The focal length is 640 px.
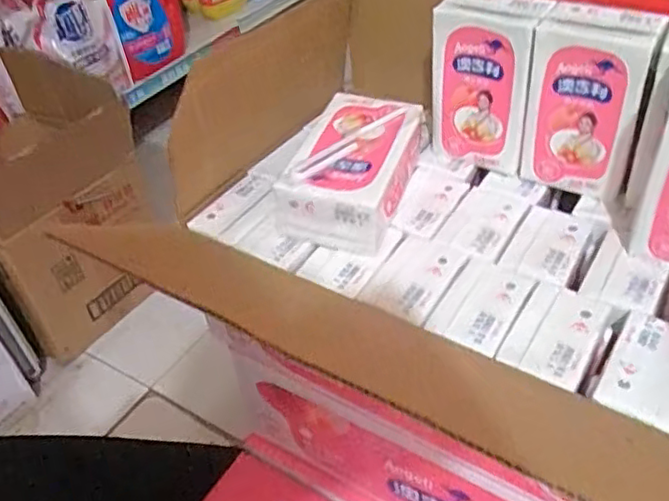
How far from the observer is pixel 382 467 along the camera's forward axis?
46.5cm

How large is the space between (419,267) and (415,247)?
0.062ft

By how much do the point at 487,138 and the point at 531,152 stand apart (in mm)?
31

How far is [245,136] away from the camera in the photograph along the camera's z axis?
1.528ft

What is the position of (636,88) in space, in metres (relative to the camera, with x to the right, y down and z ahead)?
(0.168, -0.090, 0.348)

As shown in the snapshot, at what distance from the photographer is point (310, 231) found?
1.279ft

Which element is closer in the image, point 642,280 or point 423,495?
point 642,280

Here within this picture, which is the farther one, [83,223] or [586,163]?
[83,223]

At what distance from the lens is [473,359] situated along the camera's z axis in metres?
0.325

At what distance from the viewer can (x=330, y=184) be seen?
0.374 metres

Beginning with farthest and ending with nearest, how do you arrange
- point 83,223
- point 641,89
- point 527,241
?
point 83,223 → point 527,241 → point 641,89

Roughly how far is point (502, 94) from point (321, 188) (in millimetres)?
136

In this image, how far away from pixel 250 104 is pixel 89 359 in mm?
801

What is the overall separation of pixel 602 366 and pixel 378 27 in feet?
0.993

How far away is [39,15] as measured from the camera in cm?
123.3

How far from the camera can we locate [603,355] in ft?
1.036

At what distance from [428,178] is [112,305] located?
820 mm

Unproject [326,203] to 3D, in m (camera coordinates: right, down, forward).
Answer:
(-0.004, -0.027, 0.371)

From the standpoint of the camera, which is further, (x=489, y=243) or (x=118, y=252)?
(x=118, y=252)

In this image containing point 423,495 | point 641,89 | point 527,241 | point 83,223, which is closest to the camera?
point 641,89

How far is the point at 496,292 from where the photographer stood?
0.353 metres

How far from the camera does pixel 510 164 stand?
43.4 centimetres

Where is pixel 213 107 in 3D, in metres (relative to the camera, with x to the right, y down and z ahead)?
(-0.078, -0.093, 0.415)
